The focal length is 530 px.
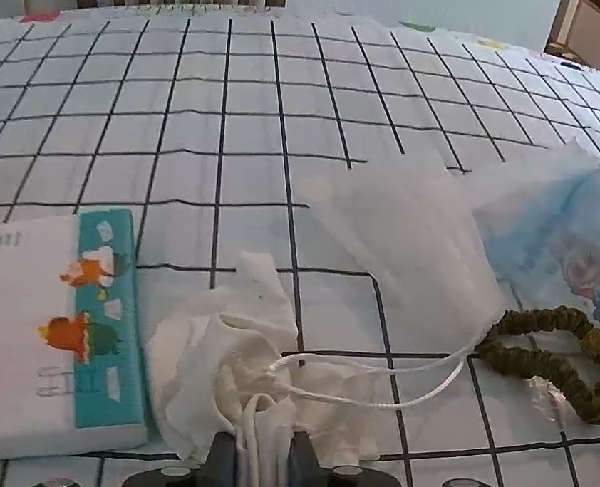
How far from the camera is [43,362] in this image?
17.6cm

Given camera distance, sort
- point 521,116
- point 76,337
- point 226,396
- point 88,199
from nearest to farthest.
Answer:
point 226,396 → point 76,337 → point 88,199 → point 521,116

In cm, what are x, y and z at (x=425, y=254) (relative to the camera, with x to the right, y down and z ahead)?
(5.8, 0.4, 24.2)

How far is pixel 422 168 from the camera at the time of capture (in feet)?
0.948

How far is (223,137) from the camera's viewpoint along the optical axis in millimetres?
330

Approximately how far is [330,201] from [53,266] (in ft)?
0.476

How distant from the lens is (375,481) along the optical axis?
9.6 cm

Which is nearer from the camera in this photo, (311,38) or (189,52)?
(189,52)

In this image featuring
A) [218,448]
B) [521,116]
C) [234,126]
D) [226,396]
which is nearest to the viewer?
[218,448]

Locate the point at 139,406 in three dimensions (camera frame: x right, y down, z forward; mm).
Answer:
(-55, 55, 172)

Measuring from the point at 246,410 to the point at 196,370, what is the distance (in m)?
0.021

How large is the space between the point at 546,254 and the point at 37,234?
0.255 m

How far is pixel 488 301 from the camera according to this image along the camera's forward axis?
0.228 metres

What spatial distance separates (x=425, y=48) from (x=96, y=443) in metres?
0.453

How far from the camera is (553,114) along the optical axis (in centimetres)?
43.2

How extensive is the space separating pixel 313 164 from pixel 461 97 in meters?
0.176

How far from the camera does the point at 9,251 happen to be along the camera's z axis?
21.4 cm

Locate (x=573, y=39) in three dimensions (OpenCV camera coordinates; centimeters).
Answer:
(161.5, -125.2, 270.6)

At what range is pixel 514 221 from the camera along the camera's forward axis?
27.7 centimetres

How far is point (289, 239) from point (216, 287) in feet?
0.164

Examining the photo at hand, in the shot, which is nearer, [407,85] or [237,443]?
[237,443]

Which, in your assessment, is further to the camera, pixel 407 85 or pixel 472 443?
pixel 407 85

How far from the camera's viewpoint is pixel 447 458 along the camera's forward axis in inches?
7.56
